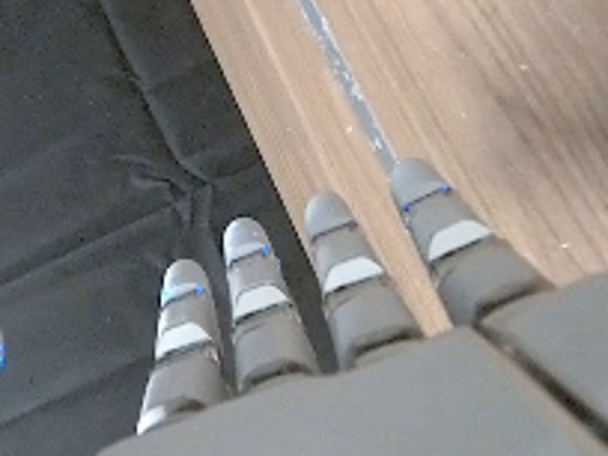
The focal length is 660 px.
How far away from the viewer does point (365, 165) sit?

I'd estimate 35.7 centimeters.

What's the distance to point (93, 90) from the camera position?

60.0 centimeters from the camera.

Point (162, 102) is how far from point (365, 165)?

Approximately 30.4 centimeters.

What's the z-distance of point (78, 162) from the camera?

Point (78, 162) sits about 58.0 centimeters away.

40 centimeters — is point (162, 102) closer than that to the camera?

no

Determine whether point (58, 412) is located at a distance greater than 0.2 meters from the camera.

yes

